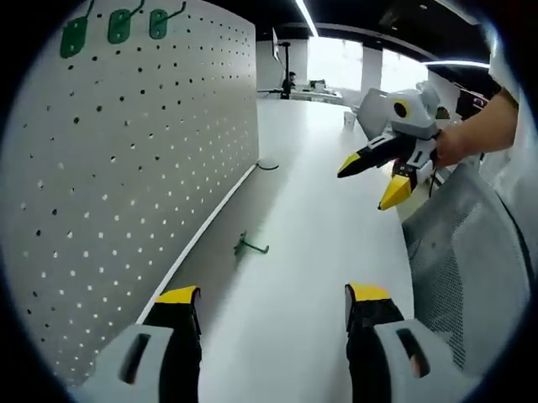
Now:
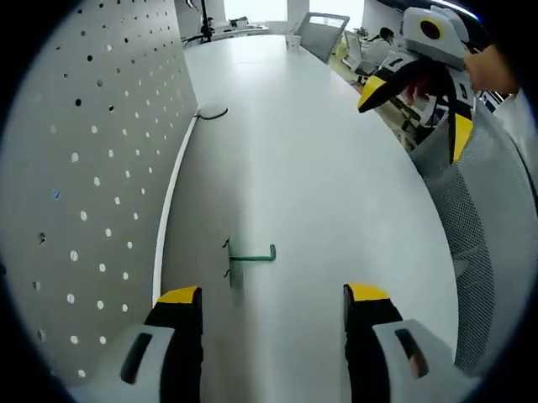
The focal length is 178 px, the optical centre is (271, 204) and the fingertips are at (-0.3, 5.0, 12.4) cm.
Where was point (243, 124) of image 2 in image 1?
[284, 178]
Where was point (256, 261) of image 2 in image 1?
[255, 249]
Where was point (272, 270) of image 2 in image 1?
[262, 258]
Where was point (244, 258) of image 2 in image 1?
[249, 244]
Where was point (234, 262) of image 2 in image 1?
[242, 246]
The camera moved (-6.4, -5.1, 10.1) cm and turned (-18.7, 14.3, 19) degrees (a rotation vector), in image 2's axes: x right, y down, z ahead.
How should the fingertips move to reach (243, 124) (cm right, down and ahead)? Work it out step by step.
Same point in image 1: (284, 178)
Lens distortion: too large to triangulate
Estimated depth ≈ 25.3 cm
Right of the camera ≈ -4.3 cm
Down from the camera ≈ -12.4 cm
From the fingertips = (right, down, depth) - fingertips = (-4.3, -12.4, 25.3) - (-0.3, 5.0, 12.4) = (-4.0, -17.4, 12.9) cm
Between the fingers? no
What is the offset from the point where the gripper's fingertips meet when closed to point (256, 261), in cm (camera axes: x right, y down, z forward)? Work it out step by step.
Same point in image 1: (255, 249)
Lens distortion: small
Without the rotation = (255, 249) rotated by (18.7, -14.3, -19) degrees = (216, 202)
Shift in y = 202 - 261 = -59 px
Pixels from centre = 202 - 204 = -2 px
Depth = (focal length * move down - pixels from centre * move ahead) / shift = (178 * (-5.1) - (-2) * 10.1) / (-59) = (-907.8 - (-20.2)) / (-59) = -887.6 / (-59) = 15.0 cm
Right of the camera ≈ -1.3 cm
Down from the camera ≈ 5.0 cm
From the fingertips = (right, down, depth) - fingertips = (-1.3, 5.0, 15.0) - (-0.3, 5.0, 12.4) = (-1.0, 0.0, 2.6) cm
Between the fingers? no
